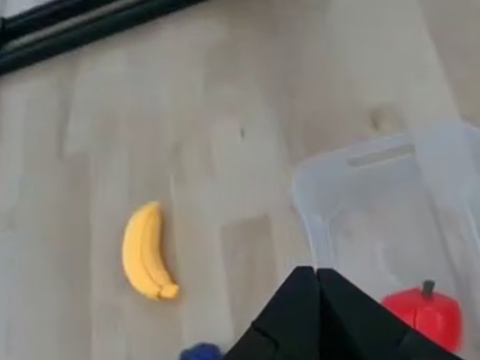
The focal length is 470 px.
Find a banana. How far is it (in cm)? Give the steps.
Location: (143, 263)
Opposite edges: (136, 211), (155, 298)
Size in the image = √((155 - 136)² + (298 - 211)²) = 89 px
Physical size ≈ 8.5 cm
Distance from the camera = focal length × physical size / size in the image = 470 × 8.5 / 89 = 44.9 cm
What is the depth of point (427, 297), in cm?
32.0
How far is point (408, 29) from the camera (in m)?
0.459
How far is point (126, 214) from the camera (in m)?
0.476
